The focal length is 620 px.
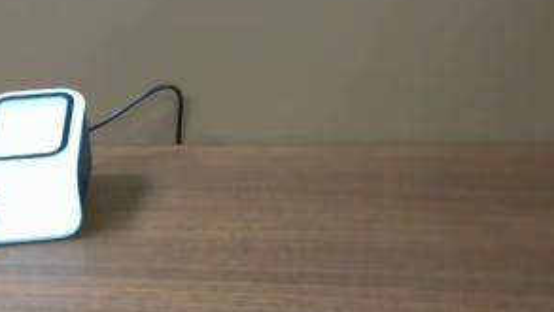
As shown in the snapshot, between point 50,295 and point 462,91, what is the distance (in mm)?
424

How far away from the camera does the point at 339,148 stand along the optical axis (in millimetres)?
627

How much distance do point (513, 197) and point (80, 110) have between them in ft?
1.231

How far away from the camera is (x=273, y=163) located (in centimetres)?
59.9

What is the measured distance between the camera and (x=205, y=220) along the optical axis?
507 mm

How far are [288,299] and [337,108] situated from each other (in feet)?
0.882

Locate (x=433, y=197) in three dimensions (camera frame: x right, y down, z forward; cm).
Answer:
(13.4, 3.6, 53.1)

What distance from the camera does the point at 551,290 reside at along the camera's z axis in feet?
1.345

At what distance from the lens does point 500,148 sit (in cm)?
61.7

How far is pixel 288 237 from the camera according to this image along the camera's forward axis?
18.87 inches

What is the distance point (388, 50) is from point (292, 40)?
0.094 meters

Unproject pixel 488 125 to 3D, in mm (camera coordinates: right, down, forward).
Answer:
(214, -31, 628)

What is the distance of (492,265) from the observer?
438 mm

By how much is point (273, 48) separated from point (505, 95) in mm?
235

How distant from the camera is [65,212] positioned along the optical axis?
47.1cm

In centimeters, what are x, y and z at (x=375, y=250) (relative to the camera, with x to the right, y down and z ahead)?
(7.3, 7.0, 46.0)

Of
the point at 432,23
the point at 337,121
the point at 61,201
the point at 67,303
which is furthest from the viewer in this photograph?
the point at 337,121

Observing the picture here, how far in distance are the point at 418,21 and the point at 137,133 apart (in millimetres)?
309

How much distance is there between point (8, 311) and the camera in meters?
0.404

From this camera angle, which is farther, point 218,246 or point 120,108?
point 120,108

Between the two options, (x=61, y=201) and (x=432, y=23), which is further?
(x=432, y=23)

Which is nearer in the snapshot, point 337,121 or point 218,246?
point 218,246

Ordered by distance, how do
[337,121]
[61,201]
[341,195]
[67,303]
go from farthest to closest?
[337,121] > [341,195] > [61,201] > [67,303]
